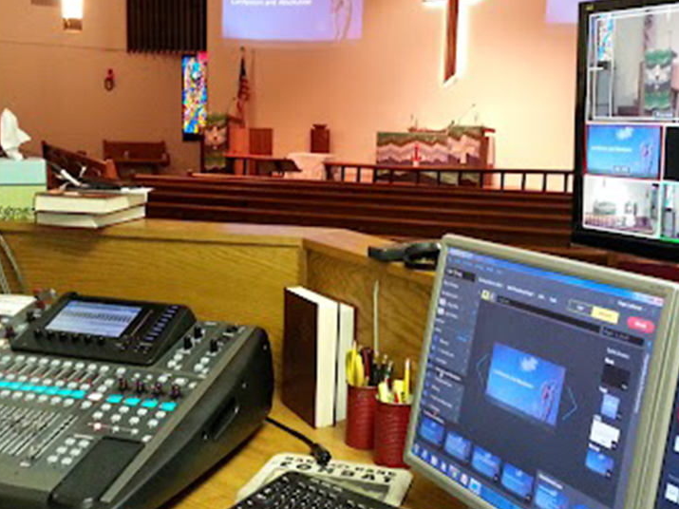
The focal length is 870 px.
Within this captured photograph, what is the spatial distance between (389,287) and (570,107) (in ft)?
27.6

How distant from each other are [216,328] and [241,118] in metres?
10.1

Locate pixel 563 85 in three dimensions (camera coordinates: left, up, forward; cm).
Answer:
(-247, 186, 954)

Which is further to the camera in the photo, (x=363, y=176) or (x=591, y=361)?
(x=363, y=176)

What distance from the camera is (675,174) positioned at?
1489 millimetres

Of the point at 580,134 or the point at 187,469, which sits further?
the point at 580,134

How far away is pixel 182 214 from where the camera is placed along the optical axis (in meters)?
5.22

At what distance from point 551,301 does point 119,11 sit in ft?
40.2

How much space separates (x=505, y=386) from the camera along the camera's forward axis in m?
1.09

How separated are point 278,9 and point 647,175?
9.44 metres

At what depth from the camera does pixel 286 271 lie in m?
1.82

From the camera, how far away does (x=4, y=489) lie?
3.80 feet

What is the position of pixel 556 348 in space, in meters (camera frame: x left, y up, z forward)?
(-0.25, -0.11, 1.02)

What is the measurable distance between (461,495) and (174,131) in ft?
40.1

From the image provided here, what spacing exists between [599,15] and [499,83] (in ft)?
27.9

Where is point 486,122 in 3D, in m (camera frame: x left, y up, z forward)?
(-1.70, 1.52, 10.02)

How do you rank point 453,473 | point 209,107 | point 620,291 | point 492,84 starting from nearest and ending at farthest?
point 620,291 → point 453,473 → point 492,84 → point 209,107

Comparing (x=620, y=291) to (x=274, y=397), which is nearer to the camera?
(x=620, y=291)

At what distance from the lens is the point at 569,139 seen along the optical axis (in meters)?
9.54

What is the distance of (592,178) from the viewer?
1.66 metres

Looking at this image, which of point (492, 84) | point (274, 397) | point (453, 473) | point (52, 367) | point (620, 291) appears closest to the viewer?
point (620, 291)

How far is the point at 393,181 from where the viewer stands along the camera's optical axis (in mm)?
9814

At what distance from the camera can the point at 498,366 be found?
111cm
